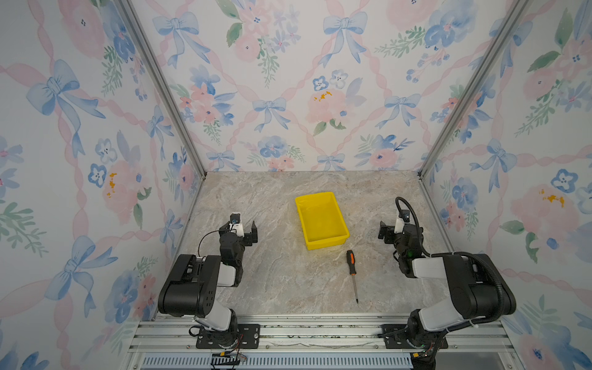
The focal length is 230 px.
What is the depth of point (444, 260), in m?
0.522
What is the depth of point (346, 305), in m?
0.821
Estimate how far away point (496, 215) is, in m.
0.792
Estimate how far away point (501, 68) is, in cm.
78.1
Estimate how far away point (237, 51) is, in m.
0.815
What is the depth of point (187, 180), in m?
1.134
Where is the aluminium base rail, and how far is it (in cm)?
(283, 342), 75.1 cm
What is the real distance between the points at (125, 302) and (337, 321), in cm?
69.0
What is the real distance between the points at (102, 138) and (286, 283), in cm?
72.5
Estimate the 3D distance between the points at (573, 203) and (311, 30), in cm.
88.4
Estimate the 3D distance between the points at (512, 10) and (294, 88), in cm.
72.0
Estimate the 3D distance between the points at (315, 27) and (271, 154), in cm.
56.8
